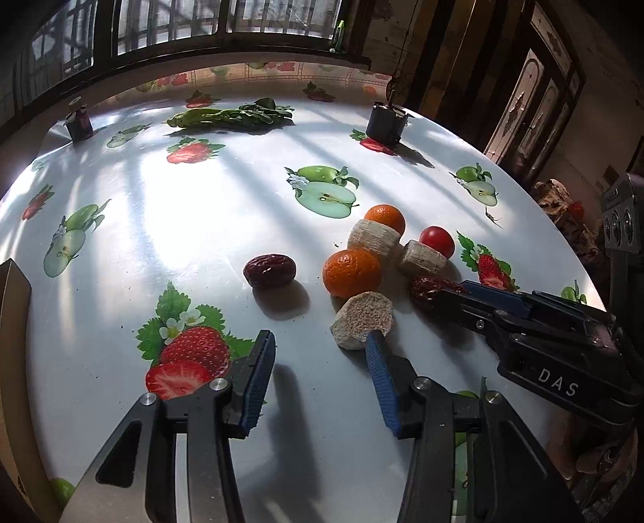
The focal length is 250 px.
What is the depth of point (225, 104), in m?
0.380
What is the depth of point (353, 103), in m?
0.494
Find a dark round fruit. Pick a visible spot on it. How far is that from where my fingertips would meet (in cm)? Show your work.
Where the fingertips would meet: pixel (320, 335), depth ~ 13.1 cm
Dark round fruit: pixel (267, 271), depth ~ 14.3 cm
Forward = object depth - fingertip depth = 14.3 - 13.1 = 1.2 cm
Right of the fingertips ~ -3.1 cm
Down from the fingertips ~ -3.5 cm
Distance = sqrt(forward**2 + right**2 + down**2) = sqrt(1.2**2 + (-3.1)**2 + (-3.5)**2) = 4.8 cm
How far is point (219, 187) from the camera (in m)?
0.210
